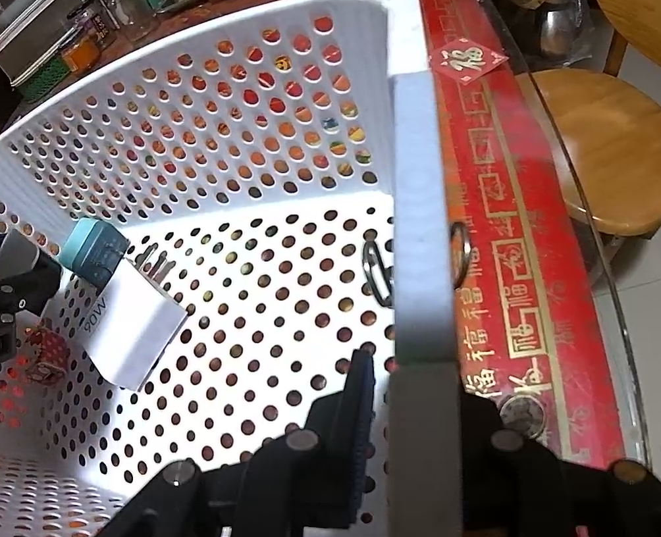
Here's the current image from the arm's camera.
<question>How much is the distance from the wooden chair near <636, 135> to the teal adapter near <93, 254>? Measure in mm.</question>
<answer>858 mm.</answer>
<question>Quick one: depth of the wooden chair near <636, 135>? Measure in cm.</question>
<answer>58 cm.</answer>
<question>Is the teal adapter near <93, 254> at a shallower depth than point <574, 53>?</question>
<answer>Yes.</answer>
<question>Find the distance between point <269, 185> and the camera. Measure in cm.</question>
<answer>25 cm.</answer>
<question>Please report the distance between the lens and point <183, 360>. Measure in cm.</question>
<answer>23 cm.</answer>
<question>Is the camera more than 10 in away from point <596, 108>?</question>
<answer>Yes.</answer>
